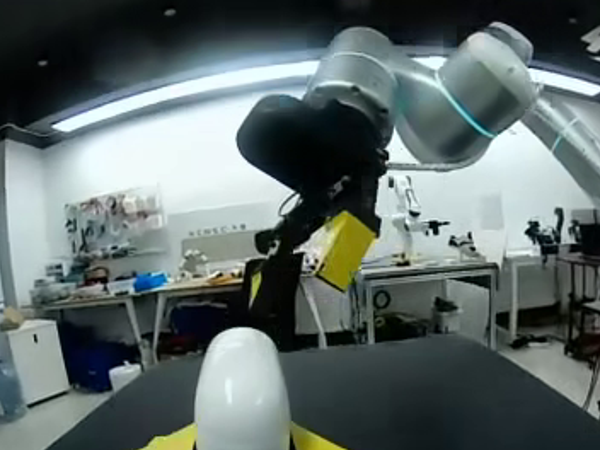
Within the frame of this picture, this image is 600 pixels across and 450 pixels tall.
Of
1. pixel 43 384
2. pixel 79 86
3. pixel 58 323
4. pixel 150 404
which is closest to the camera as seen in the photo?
pixel 150 404

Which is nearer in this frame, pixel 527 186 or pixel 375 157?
pixel 375 157

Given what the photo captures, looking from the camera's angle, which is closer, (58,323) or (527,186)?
(58,323)

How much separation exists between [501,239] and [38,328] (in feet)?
12.128

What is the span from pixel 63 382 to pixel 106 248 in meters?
1.437

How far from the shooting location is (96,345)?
2.632 meters

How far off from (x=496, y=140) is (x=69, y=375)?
175.16 inches

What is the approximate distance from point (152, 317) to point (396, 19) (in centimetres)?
343.8

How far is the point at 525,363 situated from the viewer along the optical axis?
2.144m

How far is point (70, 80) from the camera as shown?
290.7 cm

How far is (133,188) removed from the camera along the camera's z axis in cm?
323.9

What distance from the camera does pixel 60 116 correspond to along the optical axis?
2982 mm

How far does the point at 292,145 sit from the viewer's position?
0.887ft

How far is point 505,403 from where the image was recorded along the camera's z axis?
379 mm

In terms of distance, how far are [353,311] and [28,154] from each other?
12.360ft

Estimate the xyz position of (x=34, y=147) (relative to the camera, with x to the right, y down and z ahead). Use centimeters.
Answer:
(-295.4, -105.3, 326.2)

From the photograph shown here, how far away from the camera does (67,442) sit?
336 millimetres

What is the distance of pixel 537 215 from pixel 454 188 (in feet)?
3.168

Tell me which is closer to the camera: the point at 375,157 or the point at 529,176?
the point at 375,157

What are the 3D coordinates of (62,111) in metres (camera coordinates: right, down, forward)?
(-2.307, -1.272, 2.942)

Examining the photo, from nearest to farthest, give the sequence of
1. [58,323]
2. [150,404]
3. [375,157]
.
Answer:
[375,157] → [150,404] → [58,323]

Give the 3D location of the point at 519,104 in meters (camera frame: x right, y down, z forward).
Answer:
(0.228, -0.134, 0.310)

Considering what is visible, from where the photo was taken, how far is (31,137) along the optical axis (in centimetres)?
317.2
